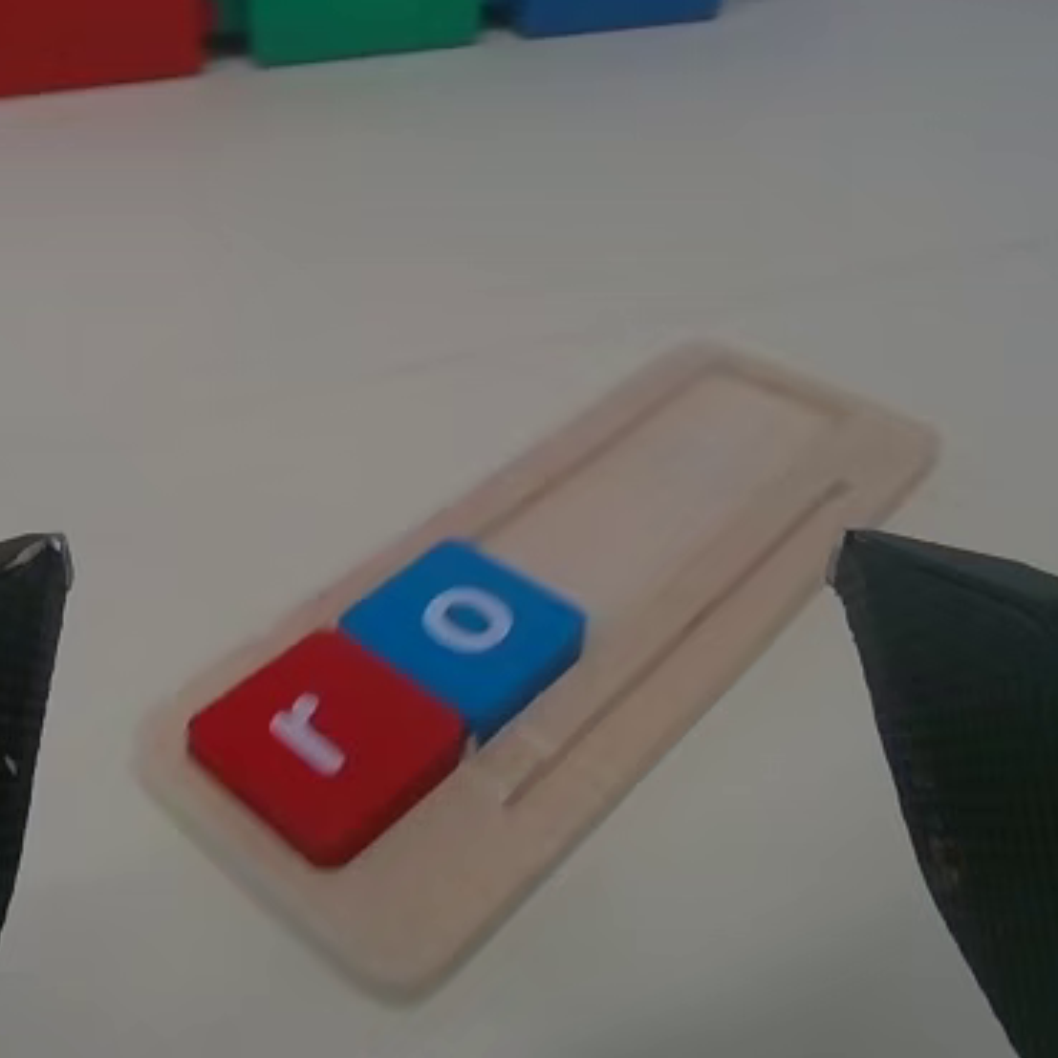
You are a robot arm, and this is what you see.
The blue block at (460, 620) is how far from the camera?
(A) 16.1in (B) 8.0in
(B)
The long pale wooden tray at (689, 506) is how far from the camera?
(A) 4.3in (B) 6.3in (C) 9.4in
(C)
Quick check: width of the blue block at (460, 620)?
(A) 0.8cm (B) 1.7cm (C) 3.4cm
(C)
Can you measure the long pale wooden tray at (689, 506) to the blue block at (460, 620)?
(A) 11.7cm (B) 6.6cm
(B)
